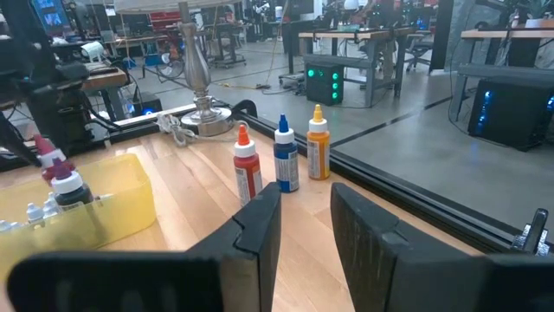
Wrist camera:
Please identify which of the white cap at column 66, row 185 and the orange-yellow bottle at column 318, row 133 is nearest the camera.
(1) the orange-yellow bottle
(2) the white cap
2
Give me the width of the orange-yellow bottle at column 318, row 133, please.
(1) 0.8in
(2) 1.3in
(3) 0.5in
2
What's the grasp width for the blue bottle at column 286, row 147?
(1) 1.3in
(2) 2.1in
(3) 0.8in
1
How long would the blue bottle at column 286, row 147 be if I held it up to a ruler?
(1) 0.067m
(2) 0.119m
2
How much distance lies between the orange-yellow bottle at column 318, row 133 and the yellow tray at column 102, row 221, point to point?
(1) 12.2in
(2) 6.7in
1
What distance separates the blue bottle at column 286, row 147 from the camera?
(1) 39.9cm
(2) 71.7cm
1
